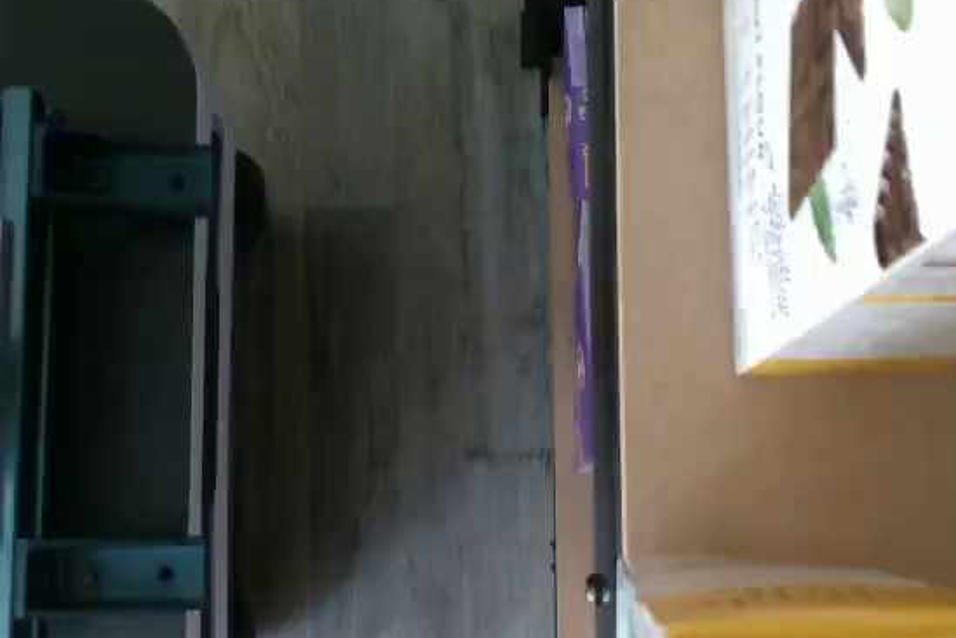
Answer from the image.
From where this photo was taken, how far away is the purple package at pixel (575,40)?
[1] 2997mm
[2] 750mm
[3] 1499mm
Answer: 2
